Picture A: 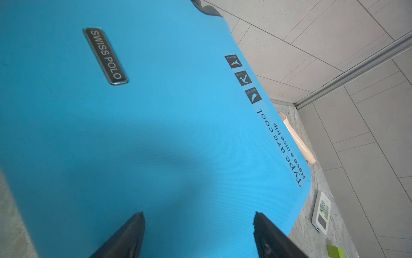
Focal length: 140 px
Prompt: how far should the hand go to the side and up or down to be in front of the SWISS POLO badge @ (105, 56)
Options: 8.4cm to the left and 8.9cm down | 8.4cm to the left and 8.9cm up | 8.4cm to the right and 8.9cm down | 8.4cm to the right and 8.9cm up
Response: 8.4cm to the left and 8.9cm up

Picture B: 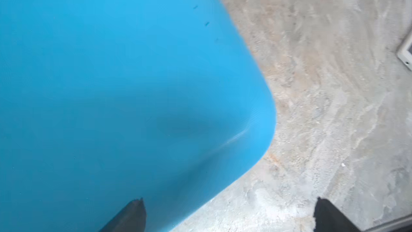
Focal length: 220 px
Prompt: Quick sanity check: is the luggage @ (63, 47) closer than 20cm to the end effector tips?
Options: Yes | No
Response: Yes

